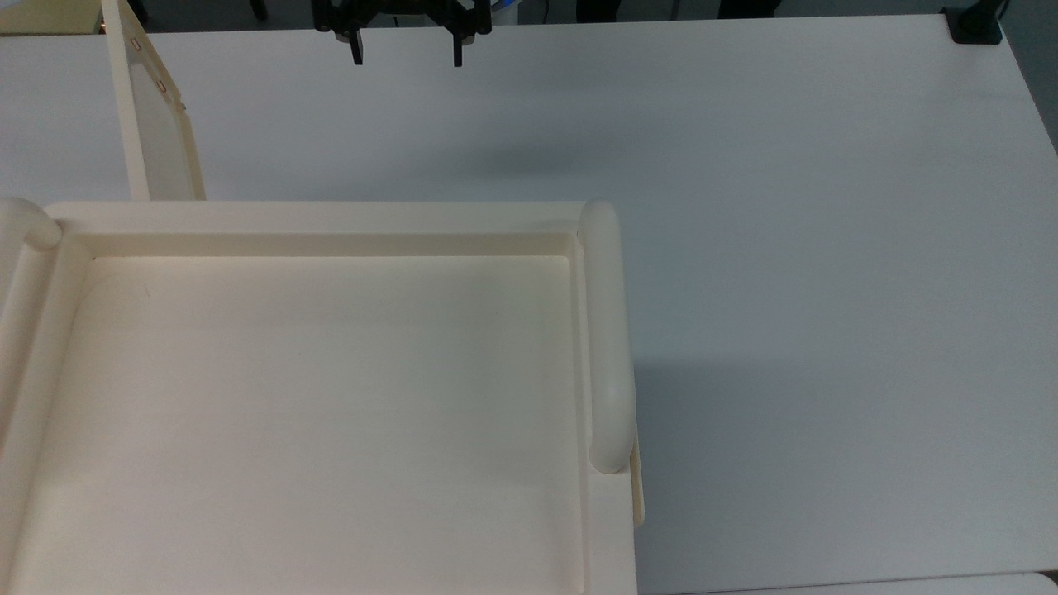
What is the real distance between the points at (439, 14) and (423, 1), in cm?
2.0
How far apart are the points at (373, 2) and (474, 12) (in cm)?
8.4
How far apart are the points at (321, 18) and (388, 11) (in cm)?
5.6
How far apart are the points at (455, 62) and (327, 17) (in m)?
0.12
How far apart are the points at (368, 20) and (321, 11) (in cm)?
3.9
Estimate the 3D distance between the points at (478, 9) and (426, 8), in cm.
4.3
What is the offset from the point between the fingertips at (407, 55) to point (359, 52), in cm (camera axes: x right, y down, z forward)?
-4.0, 0.3, -1.8
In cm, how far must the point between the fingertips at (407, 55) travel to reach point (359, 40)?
4.5
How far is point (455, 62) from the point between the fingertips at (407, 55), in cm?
4.6
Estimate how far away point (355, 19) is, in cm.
61.2
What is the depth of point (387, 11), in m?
0.61
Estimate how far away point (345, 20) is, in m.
0.62
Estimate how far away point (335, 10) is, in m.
0.63
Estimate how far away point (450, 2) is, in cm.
62.6
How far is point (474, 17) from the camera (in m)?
0.64
